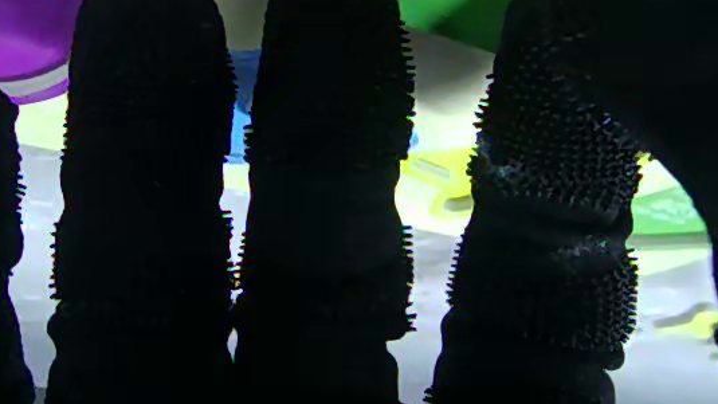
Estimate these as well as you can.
<question>depth from camera for pixel (646,15)</question>
<answer>0.071 meters</answer>
<question>closer to camera: pixel (463,101) or pixel (74,306)?</question>
<answer>Pixel (74,306)</answer>
<question>For this image, is the camera closer to pixel (95,392) or not, when compared with pixel (436,258)?</question>
<answer>Yes</answer>
<question>How far is pixel (369,330) from where the picture was taken?</question>
<answer>0.105 meters</answer>
<question>What's the distance to pixel (576,219) from the camera position?</question>
<answer>0.107 meters</answer>
<question>Give me the direct distance from pixel (576,219) to pixel (369,330).</question>
<answer>0.033 meters</answer>
